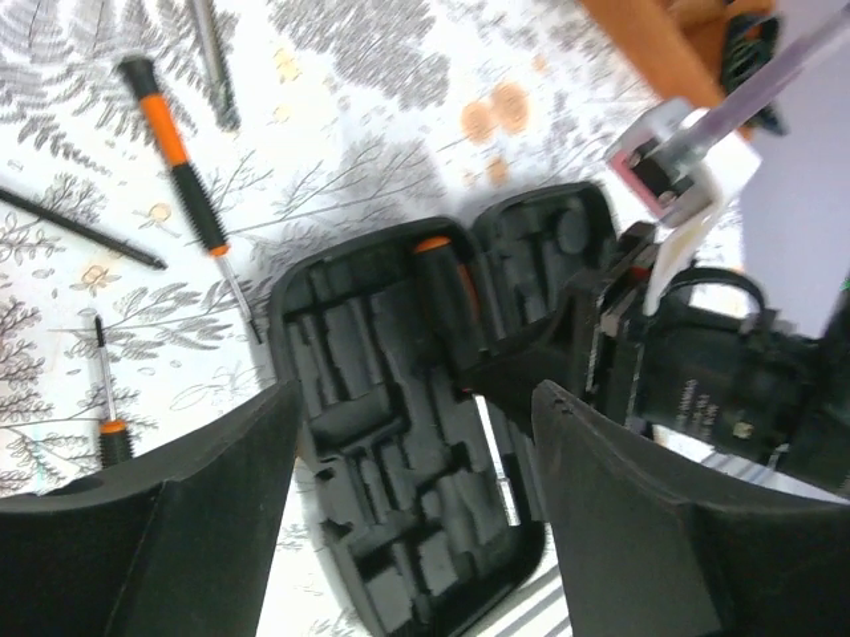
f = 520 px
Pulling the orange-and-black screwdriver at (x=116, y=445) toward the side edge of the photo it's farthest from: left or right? right
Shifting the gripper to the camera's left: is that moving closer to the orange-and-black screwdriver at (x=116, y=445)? yes
